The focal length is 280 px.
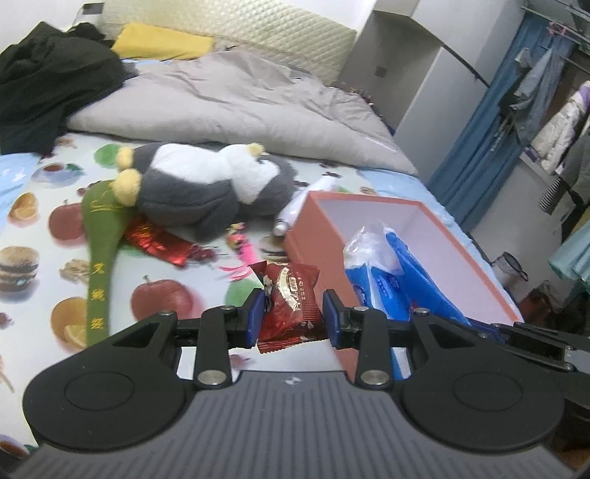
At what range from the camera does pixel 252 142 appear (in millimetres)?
664

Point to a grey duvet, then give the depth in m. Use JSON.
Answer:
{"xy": [236, 99], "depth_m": 0.774}

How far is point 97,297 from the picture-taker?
0.840 ft

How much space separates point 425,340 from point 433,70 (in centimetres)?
212.1

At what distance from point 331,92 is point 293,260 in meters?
1.14

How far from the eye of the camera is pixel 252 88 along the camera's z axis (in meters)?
0.90

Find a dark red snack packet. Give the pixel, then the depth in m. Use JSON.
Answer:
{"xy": [290, 307], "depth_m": 0.147}

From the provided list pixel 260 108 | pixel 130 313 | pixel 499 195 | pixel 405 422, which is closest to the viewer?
pixel 405 422

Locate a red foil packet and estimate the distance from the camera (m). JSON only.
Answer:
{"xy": [155, 240], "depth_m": 0.377}

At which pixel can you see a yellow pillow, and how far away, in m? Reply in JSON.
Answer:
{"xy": [162, 42], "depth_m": 1.214}

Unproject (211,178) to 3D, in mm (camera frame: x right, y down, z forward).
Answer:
(-127, -80, 403)

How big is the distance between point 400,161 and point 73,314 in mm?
1142

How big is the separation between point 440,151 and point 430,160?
13.5cm

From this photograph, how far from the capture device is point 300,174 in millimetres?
709

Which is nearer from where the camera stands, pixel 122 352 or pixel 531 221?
pixel 122 352

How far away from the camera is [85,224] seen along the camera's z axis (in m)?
0.32

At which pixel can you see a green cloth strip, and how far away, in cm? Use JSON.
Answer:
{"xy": [99, 258], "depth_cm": 29.0}

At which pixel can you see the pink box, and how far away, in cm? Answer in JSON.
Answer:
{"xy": [316, 235], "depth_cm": 40.6}

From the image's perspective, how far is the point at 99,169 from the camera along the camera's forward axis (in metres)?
0.45

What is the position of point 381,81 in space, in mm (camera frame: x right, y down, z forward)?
(732, -1266, 2013)

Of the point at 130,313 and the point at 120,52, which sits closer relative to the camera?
the point at 130,313

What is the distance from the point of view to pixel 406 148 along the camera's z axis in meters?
2.06

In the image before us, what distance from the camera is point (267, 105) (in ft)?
2.57
